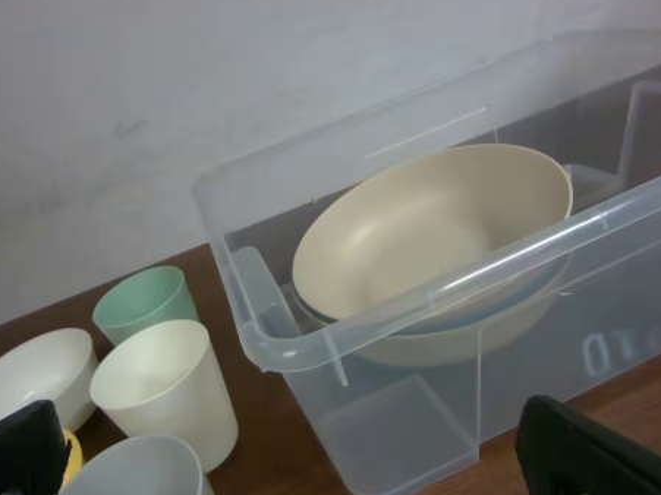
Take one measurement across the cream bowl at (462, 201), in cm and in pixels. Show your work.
True size ≈ 20.8 cm
Edges: (293, 277), (553, 160)
Size in pixels = √((553 - 293)² + (277 - 160)²) = 285 px
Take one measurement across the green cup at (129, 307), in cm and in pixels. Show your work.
True size ≈ 8.1 cm
Edges: (93, 318), (188, 290)
Size in pixels = √((188 - 93)² + (318 - 290)²) = 99 px
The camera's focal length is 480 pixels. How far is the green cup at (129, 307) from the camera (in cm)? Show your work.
Depth = focal length × true size / size in pixels = 480 × 8.1 / 99 = 39.3 cm
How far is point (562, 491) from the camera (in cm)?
8.3
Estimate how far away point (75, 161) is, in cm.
55.5
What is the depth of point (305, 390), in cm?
20.3
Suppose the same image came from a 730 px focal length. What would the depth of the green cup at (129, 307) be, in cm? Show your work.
Depth = focal length × true size / size in pixels = 730 × 8.1 / 99 = 59.7 cm
